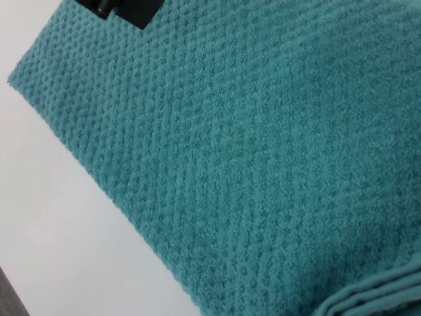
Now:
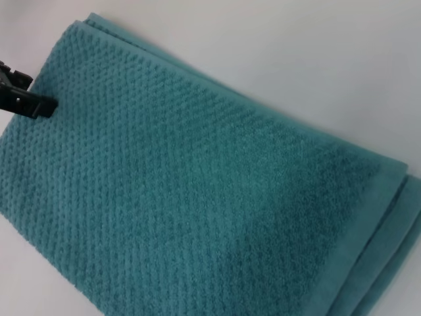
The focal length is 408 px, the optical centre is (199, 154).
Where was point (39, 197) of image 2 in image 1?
[81, 94]
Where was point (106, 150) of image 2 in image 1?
[167, 42]
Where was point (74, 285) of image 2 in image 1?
[111, 199]
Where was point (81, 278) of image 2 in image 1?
[121, 192]
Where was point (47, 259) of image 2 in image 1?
[84, 166]
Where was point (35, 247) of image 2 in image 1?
[71, 151]
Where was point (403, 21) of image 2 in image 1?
out of view
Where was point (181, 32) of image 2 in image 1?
out of view
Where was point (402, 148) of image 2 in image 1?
out of view
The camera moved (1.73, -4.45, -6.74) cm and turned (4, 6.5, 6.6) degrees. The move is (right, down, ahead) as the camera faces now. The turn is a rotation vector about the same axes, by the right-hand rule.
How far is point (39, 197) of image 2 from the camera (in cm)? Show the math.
In image 1: (81, 94)
Lens distortion: small
Without the rotation = (81, 94) rotated by (-4, -6.5, -6.6) degrees = (25, 138)
Disparity in y = 138 - 197 = -59 px
Pixels from centre = 138 - 154 = -16 px
Depth = (focal length * move down - pixels from centre * move ahead) / disparity = (408 * (-4.45) - (-16) * (-6.74)) / (-59) = (-1815.6 - 107.84) / (-59) = -1923.44 / (-59) = 32.6 cm
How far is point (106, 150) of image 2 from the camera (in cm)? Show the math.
In image 1: (167, 42)
Lens distortion: small
Without the rotation = (167, 42) rotated by (-4, -6.5, -6.6) degrees = (110, 77)
Disparity in y = 77 - 150 = -73 px
Pixels from centre = 77 - 154 = -77 px
Depth = (focal length * move down - pixels from centre * move ahead) / disparity = (408 * (-4.45) - (-77) * (-6.74)) / (-73) = (-1815.6 - 518.98) / (-73) = -2334.58 / (-73) = 32.0 cm
